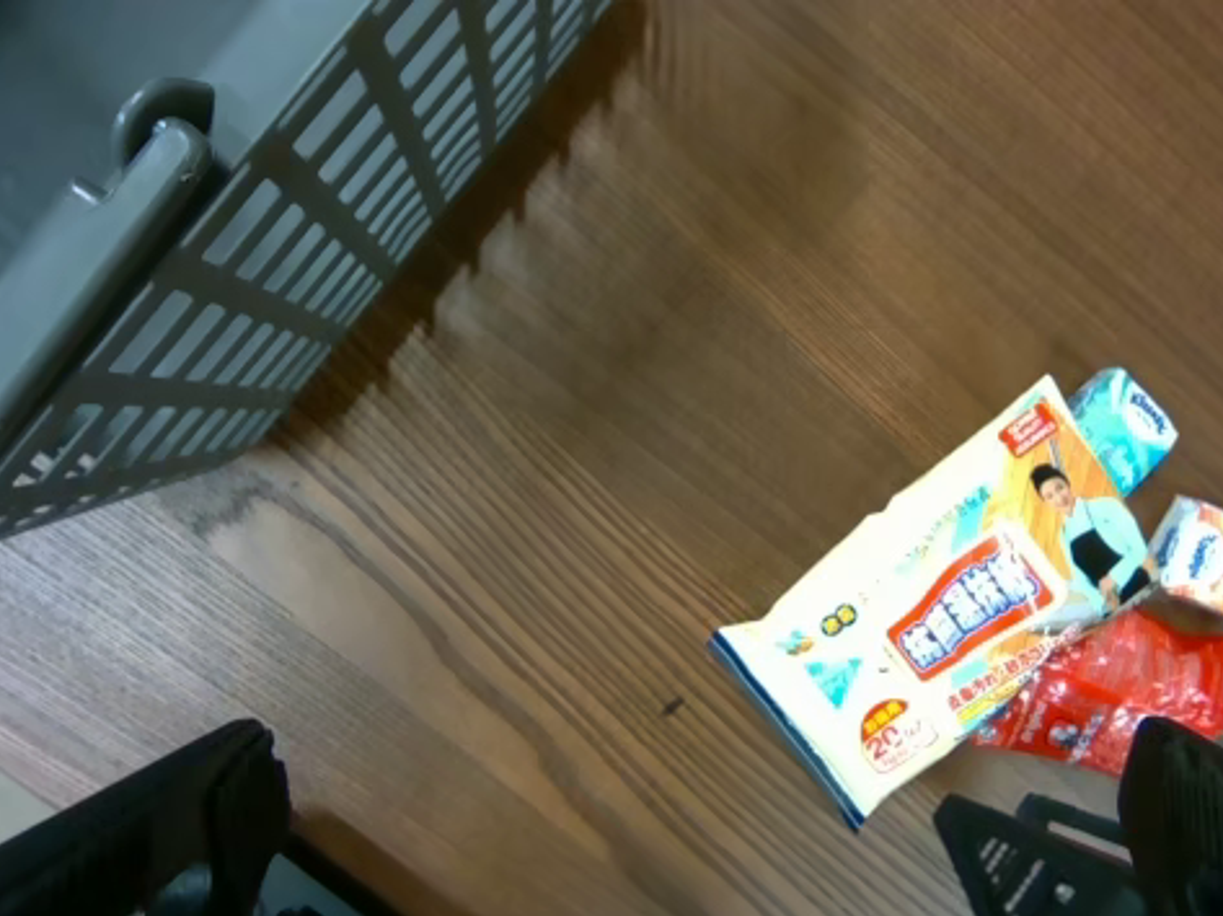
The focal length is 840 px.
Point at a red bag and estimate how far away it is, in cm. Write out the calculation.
Pixel: (1144, 671)
Opposite edges: (1114, 774), (1143, 614)
Apparent size = sqrt((1143 - 1114)^2 + (774 - 614)^2) = 163 px
Physical size ≈ 8.7 cm
Distance from the camera = focal length * physical size / apparent size = 840 * 8.7 / 163 = 44.8 cm
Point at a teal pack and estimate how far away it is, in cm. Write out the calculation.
Pixel: (1126, 425)
Opposite edges: (1086, 386), (1155, 467)
Apparent size = sqrt((1155 - 1086)^2 + (467 - 386)^2) = 106 px
Physical size ≈ 5.6 cm
Distance from the camera = focal length * physical size / apparent size = 840 * 5.6 / 106 = 44.4 cm
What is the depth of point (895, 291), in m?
0.460
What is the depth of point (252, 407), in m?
0.333
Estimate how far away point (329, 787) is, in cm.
42.4
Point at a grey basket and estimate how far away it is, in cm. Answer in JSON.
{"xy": [153, 384], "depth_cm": 23.4}
